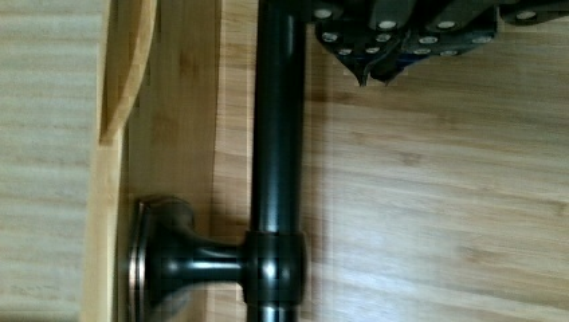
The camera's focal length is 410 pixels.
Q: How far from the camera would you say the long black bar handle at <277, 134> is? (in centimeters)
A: ~17.3 cm
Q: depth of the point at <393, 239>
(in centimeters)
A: ~21.6 cm
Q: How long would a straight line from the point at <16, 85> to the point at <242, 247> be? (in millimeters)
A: ~204 mm
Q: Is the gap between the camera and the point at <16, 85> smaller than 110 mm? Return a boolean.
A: False
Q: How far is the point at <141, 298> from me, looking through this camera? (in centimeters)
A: ~15.4 cm
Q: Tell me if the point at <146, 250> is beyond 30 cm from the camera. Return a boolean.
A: False
